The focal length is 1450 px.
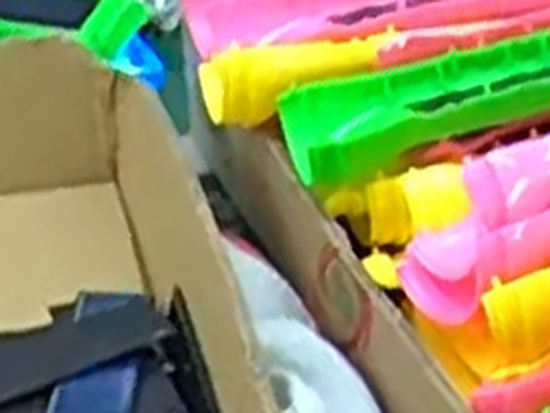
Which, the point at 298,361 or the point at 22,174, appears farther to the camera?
the point at 22,174

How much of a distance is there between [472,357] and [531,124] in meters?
0.100

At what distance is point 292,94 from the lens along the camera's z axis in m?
0.545

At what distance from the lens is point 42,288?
1.899 ft

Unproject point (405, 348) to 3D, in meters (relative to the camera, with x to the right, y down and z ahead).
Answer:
(0.041, 0.045, 0.459)

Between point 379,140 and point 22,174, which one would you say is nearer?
point 379,140

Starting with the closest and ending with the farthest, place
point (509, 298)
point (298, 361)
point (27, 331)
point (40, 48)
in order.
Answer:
1. point (509, 298)
2. point (298, 361)
3. point (27, 331)
4. point (40, 48)

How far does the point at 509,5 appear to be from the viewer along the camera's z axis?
586mm

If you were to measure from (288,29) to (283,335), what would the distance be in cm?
13.2

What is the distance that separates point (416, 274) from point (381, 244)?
57 mm

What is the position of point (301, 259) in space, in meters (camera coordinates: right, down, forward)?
(0.010, 0.021, 0.566)

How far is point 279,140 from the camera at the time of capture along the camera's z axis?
0.555m

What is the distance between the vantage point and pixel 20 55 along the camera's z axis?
62.8 cm

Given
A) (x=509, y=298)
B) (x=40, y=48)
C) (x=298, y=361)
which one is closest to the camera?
(x=509, y=298)

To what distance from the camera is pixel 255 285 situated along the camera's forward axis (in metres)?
0.554

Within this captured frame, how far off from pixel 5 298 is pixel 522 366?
0.222 meters

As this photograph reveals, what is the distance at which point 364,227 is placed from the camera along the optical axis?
0.531 meters

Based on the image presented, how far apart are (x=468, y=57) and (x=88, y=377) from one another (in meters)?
0.186

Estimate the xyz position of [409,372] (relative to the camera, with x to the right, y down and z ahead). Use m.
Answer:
(0.043, 0.053, 0.461)

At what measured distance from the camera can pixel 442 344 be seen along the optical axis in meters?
0.484

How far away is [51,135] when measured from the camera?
25.33 inches

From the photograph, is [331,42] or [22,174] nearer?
[331,42]

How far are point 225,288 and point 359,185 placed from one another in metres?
0.060
